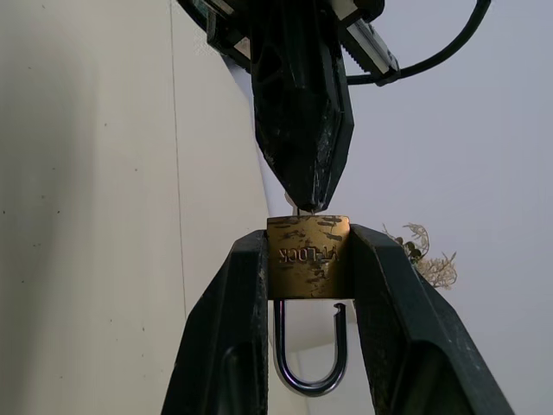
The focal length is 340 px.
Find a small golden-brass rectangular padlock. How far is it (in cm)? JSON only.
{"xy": [308, 245], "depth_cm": 9.3}
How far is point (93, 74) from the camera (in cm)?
29.8
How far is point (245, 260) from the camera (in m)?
0.079
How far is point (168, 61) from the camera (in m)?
0.459
